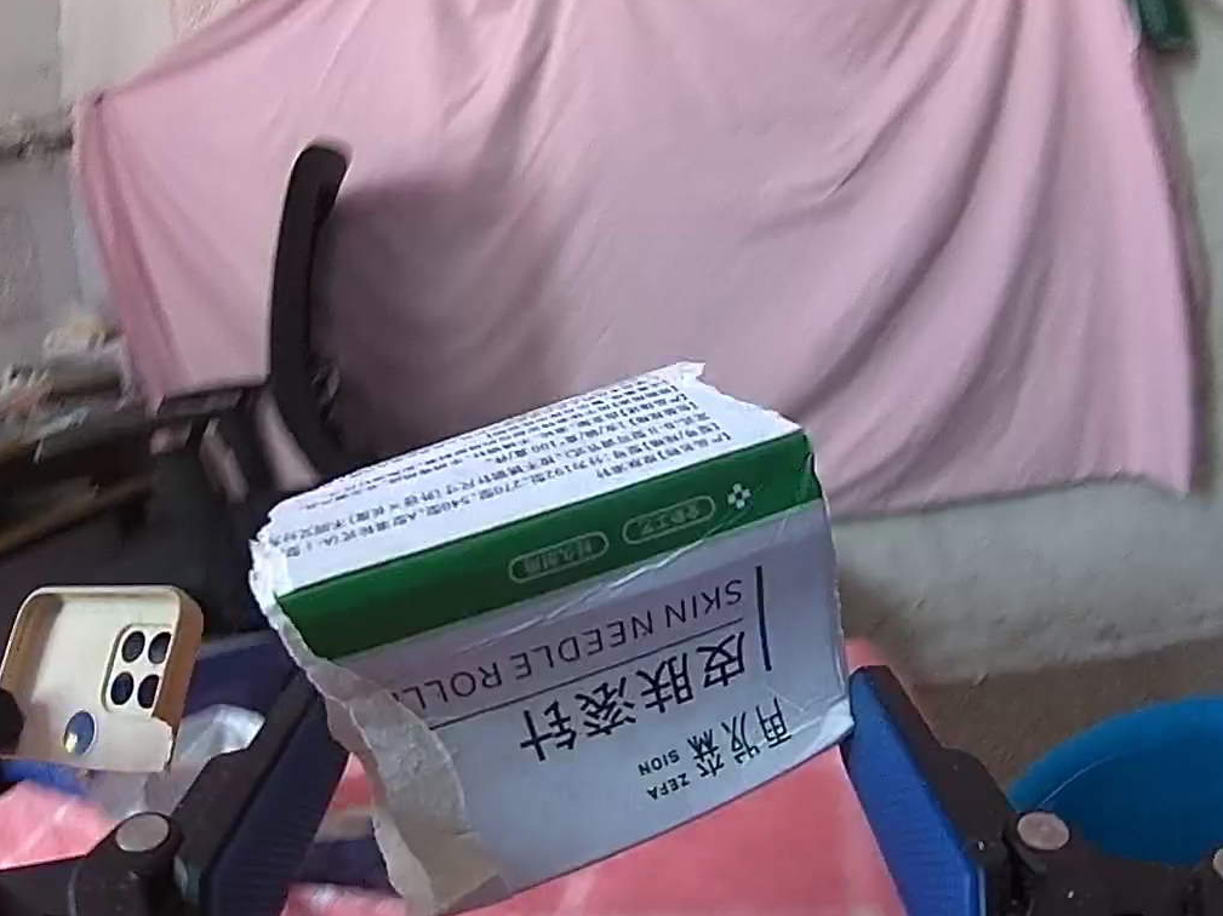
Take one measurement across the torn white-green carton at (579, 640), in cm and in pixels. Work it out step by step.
Physical span ~ 6.4 cm
Edges: (495, 424), (656, 838)
Apparent span = sqrt((656 - 495)**2 + (838 - 424)**2) = 444 px
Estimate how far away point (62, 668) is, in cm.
16.6
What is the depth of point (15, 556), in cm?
88.7
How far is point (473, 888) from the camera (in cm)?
9.2
